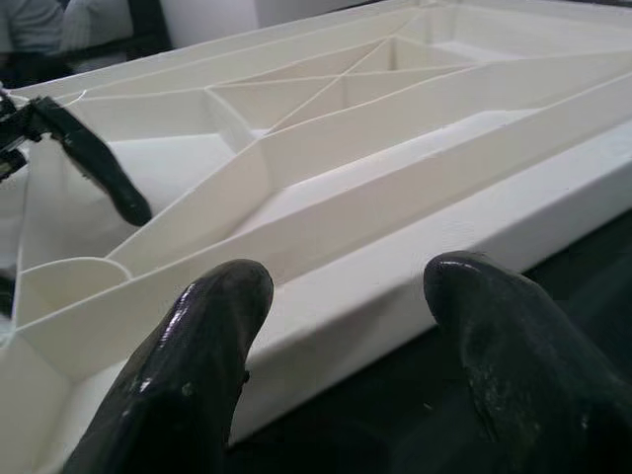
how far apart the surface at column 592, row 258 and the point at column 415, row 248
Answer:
Around 0.107 meters.
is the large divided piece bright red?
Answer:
no, it's white or cream.
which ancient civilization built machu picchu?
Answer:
the inca built machu picchu in the 15th century.
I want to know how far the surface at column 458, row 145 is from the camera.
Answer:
Around 0.164 meters.
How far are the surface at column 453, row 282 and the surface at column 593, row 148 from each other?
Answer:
Around 0.145 meters.
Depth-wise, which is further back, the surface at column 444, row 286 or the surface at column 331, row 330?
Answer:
The surface at column 331, row 330.
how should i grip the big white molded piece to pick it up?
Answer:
pinch one of its thin upright walls firmly but gently, and support it so it doesn't bend or tip.
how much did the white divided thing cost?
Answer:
can't tell from the photo
